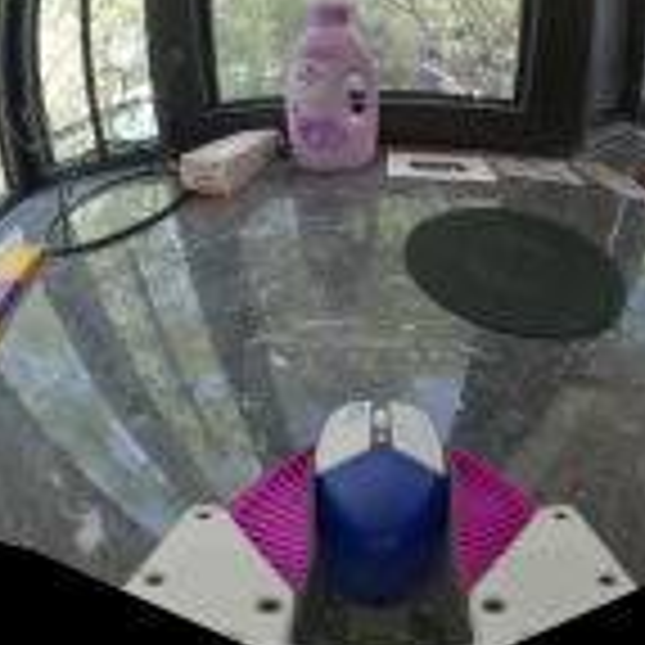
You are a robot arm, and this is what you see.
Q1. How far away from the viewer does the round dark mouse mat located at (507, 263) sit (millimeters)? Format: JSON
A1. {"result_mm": 330}

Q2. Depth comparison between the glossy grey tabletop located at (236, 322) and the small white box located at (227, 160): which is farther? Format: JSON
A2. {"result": "small white box"}

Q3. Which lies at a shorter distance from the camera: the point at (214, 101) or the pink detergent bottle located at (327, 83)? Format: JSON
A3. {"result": "pink detergent bottle located at (327, 83)"}

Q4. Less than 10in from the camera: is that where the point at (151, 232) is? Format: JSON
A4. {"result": false}

